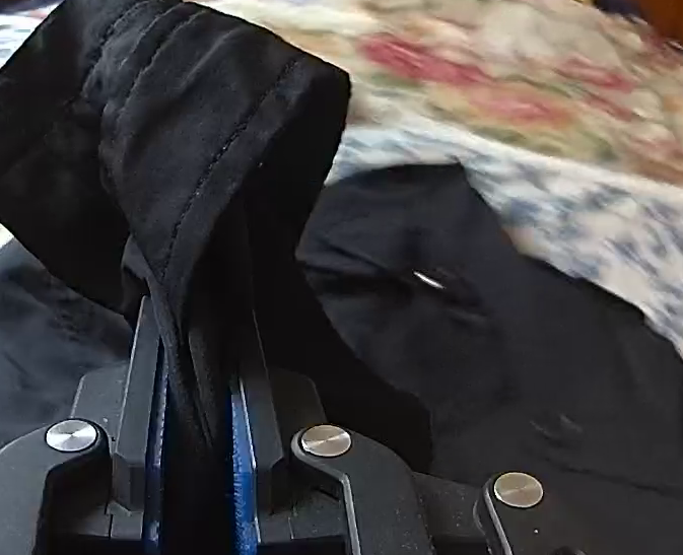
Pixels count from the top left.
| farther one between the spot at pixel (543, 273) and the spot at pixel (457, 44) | The spot at pixel (457, 44). |
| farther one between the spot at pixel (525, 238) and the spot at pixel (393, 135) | The spot at pixel (393, 135). |
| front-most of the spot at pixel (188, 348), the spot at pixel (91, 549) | The spot at pixel (91, 549). |
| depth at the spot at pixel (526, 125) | 31.3 inches. |
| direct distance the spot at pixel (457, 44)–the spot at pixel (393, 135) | 21.9 inches. |
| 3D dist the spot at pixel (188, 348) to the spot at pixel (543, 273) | 15.4 inches. |
